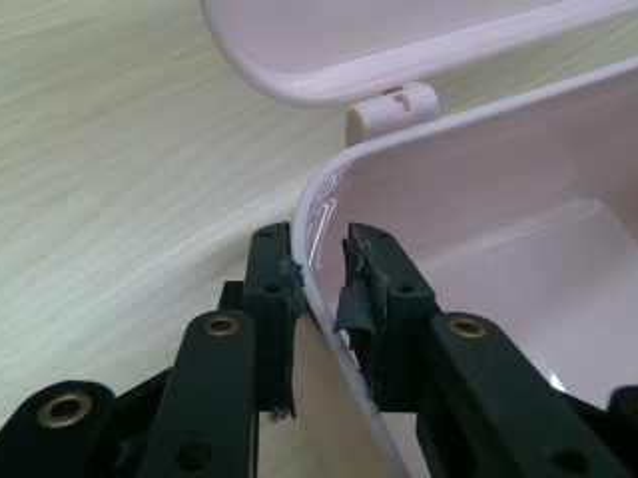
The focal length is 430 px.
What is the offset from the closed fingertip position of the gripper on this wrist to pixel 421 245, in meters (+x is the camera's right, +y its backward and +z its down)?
(0.052, -0.114, -0.004)

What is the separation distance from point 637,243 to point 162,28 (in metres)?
0.313

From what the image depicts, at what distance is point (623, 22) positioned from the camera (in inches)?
12.97

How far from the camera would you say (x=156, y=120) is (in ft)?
0.786

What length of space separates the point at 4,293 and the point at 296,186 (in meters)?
0.152

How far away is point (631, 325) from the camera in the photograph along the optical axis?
237mm

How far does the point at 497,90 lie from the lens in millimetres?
287

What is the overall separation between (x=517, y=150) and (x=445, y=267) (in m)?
0.077

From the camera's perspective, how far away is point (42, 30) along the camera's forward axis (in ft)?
0.831

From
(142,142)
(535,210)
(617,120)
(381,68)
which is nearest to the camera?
(381,68)

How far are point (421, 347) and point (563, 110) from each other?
0.135m

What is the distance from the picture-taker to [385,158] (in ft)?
0.430

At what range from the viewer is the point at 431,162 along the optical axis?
0.158 m

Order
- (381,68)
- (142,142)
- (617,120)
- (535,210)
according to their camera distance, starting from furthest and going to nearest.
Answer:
(535,210), (142,142), (617,120), (381,68)

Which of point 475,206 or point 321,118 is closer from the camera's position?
point 475,206

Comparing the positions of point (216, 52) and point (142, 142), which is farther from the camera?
point (216, 52)

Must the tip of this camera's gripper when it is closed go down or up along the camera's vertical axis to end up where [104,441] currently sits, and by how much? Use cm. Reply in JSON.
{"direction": "down", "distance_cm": 1.9}

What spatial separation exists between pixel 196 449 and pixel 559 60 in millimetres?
343

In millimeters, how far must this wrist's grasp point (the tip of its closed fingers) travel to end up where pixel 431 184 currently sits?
80

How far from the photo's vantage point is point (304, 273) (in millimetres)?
95

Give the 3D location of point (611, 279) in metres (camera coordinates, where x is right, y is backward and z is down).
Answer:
(0.159, -0.249, 0.022)

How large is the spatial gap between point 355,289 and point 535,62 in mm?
280

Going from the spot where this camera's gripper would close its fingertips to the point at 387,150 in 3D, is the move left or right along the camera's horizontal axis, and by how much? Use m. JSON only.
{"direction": "right", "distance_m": 0.020}

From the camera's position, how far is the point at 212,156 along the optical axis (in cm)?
23.6

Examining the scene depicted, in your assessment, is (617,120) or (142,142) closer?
(617,120)

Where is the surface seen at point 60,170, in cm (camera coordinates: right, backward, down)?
(-13.7, -21.9, -3.7)

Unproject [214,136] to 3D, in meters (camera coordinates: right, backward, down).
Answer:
(-0.059, -0.241, -0.058)
